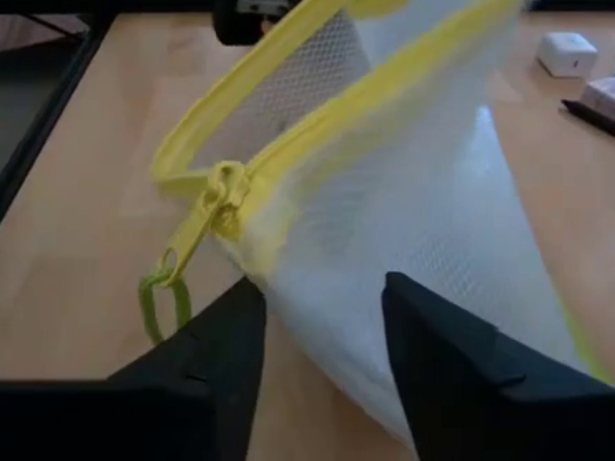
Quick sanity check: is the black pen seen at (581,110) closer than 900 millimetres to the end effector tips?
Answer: yes
